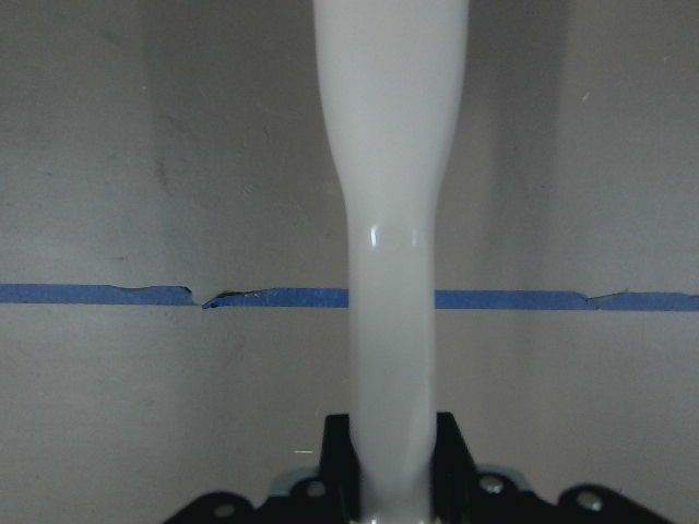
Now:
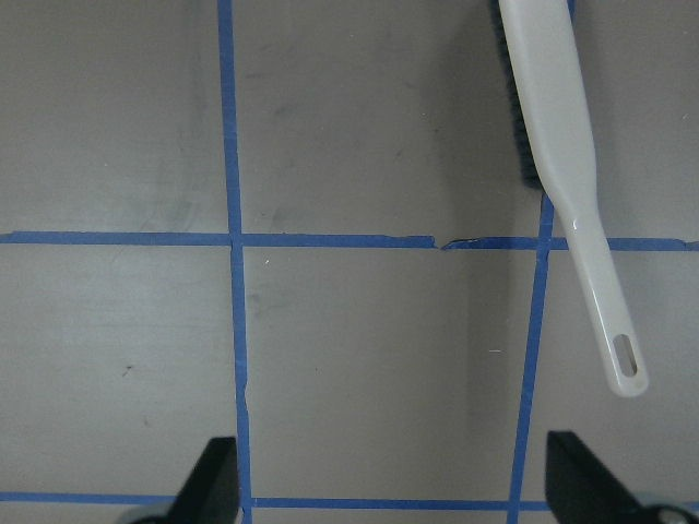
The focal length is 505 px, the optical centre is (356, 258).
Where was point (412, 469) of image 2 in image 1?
out of view
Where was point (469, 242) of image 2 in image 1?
[246, 296]
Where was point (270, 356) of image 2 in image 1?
out of view
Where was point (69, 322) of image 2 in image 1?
out of view
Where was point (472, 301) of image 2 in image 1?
[261, 383]
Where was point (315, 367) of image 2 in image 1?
[35, 475]
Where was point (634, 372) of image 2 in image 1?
out of view
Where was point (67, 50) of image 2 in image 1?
out of view
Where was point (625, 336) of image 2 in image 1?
hidden
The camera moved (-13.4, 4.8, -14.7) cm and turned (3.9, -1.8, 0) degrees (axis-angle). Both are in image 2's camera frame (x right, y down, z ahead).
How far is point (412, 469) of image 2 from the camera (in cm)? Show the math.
Match in image 1: out of view, so can't triangulate
Estimated depth ≈ 44.4 cm
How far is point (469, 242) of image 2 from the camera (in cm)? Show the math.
Match in image 1: (246, 296)
Lens distortion: small
Without the rotation = (246, 296) rotated by (-3.9, 1.8, 0) degrees = (262, 330)
Disparity in x = 262 - 469 = -207 px
Pixels from centre = 262 - 356 = -94 px
Depth = (focal length * move right - pixels from centre * move ahead) / disparity = (505 * (-13.4) - (-94) * (-14.7)) / (-207) = (-6767 - 1381.8) / (-207) = -8148.8 / (-207) = 39.4 cm
